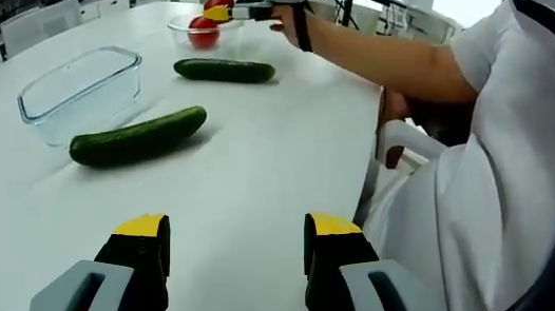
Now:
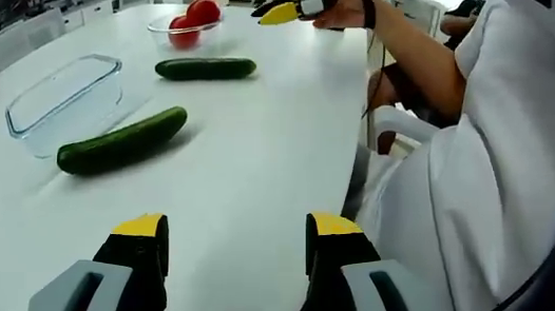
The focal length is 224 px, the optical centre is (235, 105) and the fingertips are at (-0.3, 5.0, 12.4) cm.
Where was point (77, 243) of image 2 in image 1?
[85, 235]
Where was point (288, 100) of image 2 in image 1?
[305, 107]
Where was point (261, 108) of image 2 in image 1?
[277, 113]
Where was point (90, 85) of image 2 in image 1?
[108, 78]
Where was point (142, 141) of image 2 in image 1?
[160, 138]
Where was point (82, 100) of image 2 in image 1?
[99, 92]
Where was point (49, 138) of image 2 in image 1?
[62, 127]
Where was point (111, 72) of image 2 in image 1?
[130, 66]
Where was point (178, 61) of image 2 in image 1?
[198, 61]
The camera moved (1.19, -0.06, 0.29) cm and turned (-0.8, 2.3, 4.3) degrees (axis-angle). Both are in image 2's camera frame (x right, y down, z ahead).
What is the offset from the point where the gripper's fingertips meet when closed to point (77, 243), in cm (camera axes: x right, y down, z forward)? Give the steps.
Same point in image 1: (85, 235)
Lens distortion: too large to triangulate
Depth ≈ 13.2 cm
Right of the camera ≈ -14.1 cm
Down from the camera ≈ 12.2 cm
Offset = (right, down, depth) - fingertips = (-14.1, 12.2, 13.2) - (-0.3, 5.0, 12.4) = (-13.8, 7.2, 0.8) cm
Is that point where the fingertips would close? no
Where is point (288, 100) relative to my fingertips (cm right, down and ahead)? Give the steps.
Same point in image 1: (305, 107)
Lens distortion: small
Without the rotation = (305, 107) rotated by (0.8, -2.3, -4.3) degrees = (295, 99)
Shift in x = 295 - 288 = 7 px, too small to triangulate
Depth ≈ 29.9 cm
Right of the camera = (x - centre x) × depth / focal length = (288 - 235) × 29.9 / 224 = 7.1 cm
Down from the camera = (y - centre y) × depth / focal length = (100 - 105) × 29.9 / 224 = -0.7 cm
Offset = (right, down, depth) - fingertips = (7.1, -0.7, 29.9) - (-0.3, 5.0, 12.4) = (7.4, -5.7, 17.5) cm
Is that point where the fingertips would close? no
